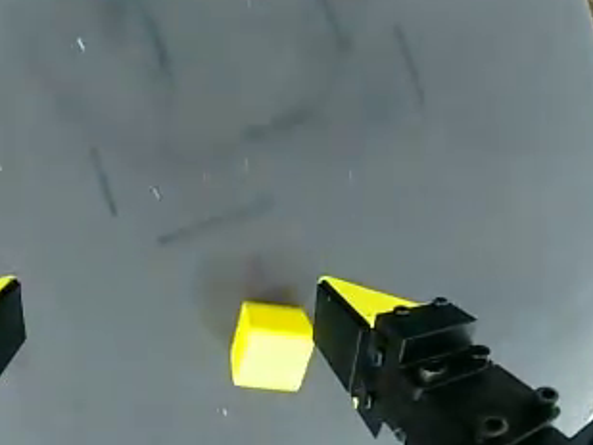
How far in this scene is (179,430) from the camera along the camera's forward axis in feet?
0.674

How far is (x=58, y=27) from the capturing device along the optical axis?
0.151 m

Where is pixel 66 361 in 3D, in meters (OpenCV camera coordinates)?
(-0.116, 0.081, 0.185)

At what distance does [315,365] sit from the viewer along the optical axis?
0.211 meters

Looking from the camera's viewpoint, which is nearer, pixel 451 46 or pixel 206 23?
pixel 206 23

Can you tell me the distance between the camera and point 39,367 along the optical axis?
0.183m

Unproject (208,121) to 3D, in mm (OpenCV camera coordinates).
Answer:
(-39, -45, 175)

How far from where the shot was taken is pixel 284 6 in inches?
6.77

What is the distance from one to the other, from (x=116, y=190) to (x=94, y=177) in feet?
0.039

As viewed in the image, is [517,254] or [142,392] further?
[517,254]

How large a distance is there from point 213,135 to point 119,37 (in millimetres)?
64

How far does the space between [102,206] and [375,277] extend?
139 millimetres

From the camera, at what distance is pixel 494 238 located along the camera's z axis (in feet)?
0.719

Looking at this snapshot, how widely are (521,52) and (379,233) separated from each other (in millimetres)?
138

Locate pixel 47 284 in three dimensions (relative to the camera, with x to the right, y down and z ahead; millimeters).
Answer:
(-121, 37, 175)

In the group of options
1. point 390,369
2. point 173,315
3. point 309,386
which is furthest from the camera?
point 309,386

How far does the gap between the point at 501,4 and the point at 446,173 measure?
108 mm

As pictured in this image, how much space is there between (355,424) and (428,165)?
0.154 metres

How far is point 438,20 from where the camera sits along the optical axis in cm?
18.9

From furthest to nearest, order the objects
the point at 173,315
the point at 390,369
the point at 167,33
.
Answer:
the point at 173,315 → the point at 167,33 → the point at 390,369

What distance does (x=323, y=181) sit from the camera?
19.1 centimetres

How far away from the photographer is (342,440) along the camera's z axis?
0.746 ft

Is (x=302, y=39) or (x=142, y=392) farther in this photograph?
(x=142, y=392)
